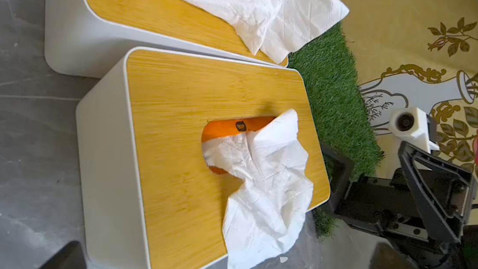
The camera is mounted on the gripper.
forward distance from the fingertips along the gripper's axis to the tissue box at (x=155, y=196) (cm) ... 5.8
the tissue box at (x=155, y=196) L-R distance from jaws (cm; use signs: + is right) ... -3.7
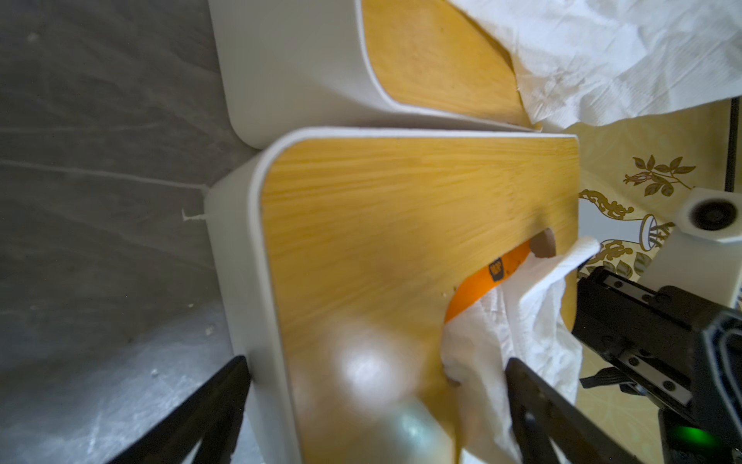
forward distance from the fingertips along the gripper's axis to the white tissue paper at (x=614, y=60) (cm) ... 6.3
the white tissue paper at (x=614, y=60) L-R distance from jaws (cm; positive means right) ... +10.1
